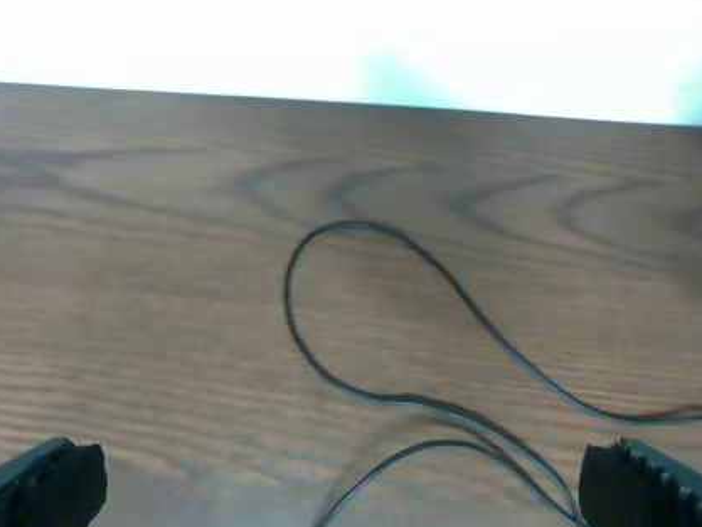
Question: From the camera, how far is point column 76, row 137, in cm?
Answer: 52.5 cm

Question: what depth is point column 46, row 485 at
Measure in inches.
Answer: 3.0 in

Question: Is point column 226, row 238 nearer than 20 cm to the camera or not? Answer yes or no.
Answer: no

